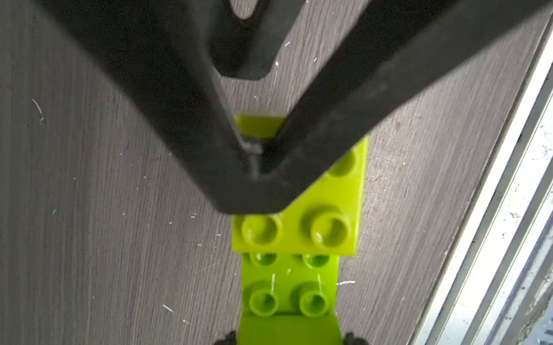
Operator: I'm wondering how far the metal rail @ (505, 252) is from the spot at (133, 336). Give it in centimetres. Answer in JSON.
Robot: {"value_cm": 29.7}
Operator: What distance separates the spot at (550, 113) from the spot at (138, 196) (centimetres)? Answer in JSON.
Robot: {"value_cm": 28.9}
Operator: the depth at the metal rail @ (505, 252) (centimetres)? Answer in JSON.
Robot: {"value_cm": 23.0}
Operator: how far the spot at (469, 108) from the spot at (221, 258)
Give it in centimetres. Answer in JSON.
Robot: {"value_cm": 20.0}
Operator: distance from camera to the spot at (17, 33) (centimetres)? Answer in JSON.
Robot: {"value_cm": 19.6}
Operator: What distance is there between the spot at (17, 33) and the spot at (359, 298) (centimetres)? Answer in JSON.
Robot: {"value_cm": 28.6}
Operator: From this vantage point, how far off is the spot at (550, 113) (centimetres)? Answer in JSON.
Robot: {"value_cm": 20.7}
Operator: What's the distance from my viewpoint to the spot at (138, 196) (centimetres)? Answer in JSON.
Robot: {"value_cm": 22.0}
